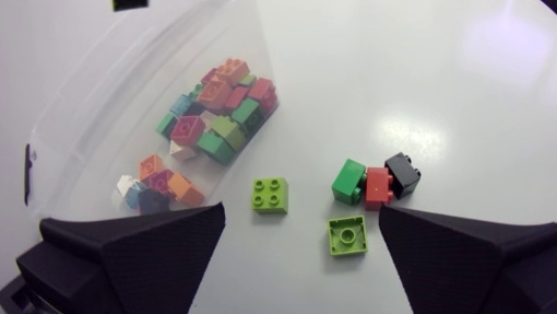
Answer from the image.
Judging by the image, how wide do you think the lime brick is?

Something like 35 millimeters.

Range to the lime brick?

Looks like 230 millimeters.

